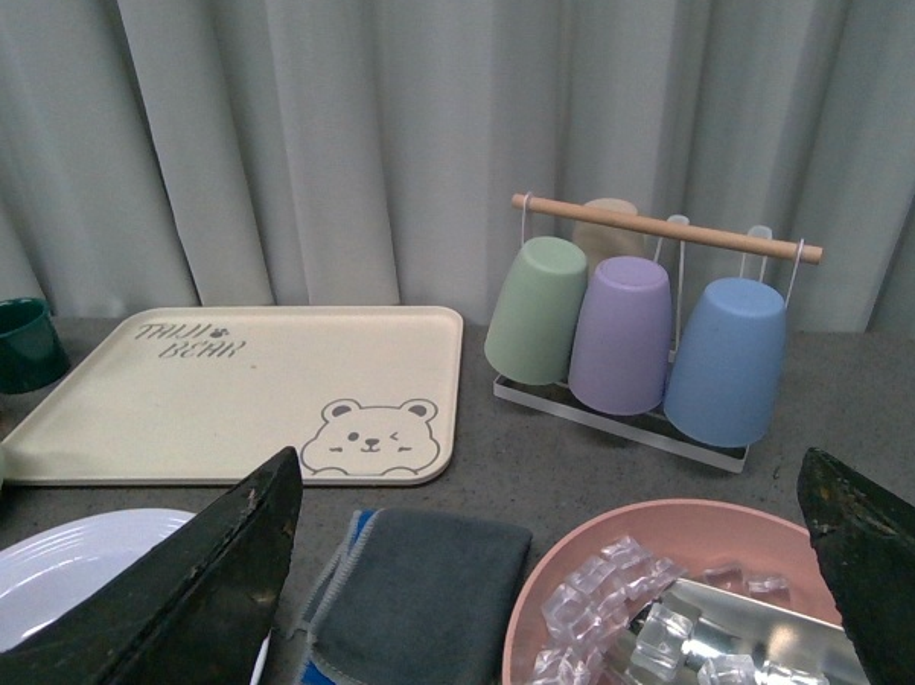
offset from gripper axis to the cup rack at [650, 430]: Right by 12.9 cm, down by 26.3 cm.
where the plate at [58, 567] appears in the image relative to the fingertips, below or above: Below.
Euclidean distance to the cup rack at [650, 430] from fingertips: 43.8 cm.
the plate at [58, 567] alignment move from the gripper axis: Left by 29.7 cm, down by 27.2 cm.
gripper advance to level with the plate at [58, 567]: 19.2 cm.
